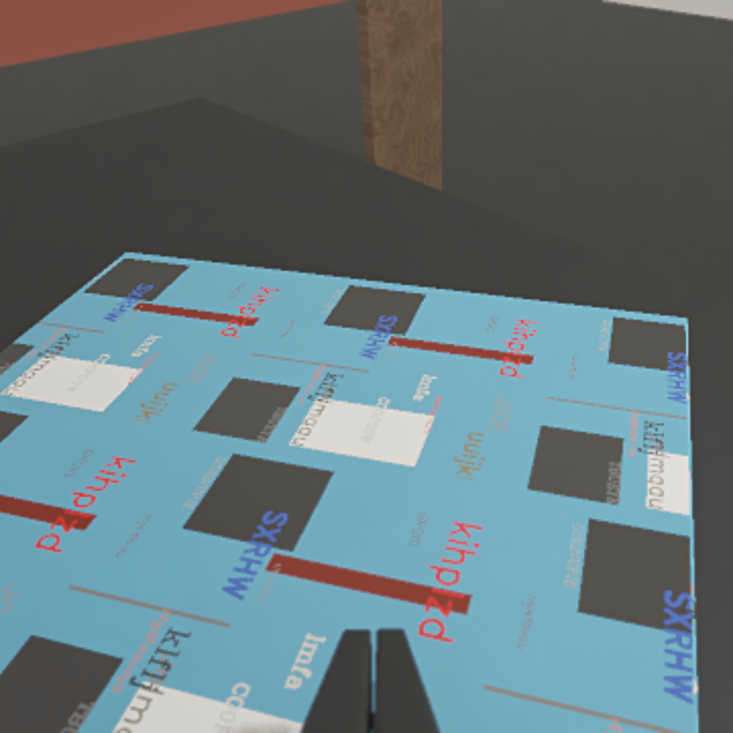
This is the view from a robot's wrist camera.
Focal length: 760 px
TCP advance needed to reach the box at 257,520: 5 cm
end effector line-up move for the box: 3 cm left, then 1 cm up
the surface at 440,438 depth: 19 cm
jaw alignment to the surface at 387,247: 0 cm right, then 9 cm up
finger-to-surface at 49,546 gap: 9 cm
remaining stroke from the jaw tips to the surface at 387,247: 25 cm
